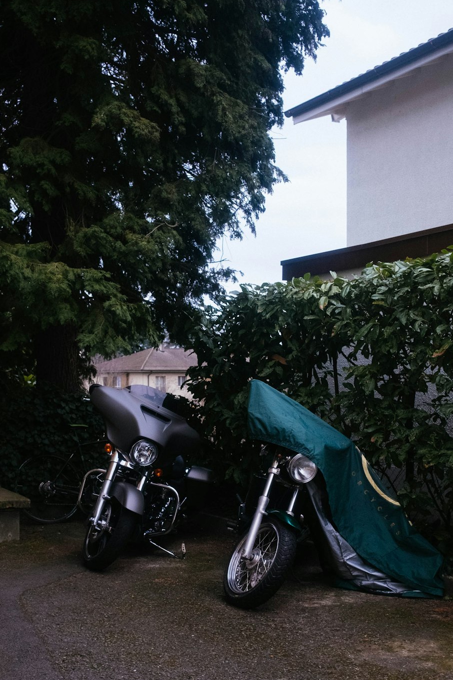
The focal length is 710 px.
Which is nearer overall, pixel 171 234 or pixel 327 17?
pixel 171 234

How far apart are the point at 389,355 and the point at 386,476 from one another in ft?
4.00

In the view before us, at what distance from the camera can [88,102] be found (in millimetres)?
7709

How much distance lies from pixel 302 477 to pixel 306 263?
3863 millimetres

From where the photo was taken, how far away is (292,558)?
4585 millimetres

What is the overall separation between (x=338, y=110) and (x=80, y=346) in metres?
8.43

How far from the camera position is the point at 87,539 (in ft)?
18.5

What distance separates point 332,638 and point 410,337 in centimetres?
222

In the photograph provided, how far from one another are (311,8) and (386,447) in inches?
269

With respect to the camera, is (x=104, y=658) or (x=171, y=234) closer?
(x=104, y=658)

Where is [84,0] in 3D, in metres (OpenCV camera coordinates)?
(-1.51, -3.61, 7.55)

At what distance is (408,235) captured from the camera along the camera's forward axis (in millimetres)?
6995

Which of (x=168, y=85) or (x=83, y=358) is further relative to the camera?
(x=83, y=358)

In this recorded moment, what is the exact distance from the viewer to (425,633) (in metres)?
4.25

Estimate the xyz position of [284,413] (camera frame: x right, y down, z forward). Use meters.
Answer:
(0.40, 0.52, 4.92)

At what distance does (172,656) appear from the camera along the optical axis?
382cm

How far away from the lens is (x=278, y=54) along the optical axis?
9554mm

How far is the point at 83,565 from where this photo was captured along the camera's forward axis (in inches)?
225

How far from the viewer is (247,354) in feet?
23.3

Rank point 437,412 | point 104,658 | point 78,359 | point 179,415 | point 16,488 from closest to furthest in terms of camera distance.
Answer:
point 104,658, point 437,412, point 179,415, point 16,488, point 78,359

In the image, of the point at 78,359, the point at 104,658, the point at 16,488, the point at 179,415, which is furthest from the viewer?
the point at 78,359

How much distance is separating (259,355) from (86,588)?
8.71ft

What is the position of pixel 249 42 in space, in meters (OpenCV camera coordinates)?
(0.28, -3.64, 8.69)
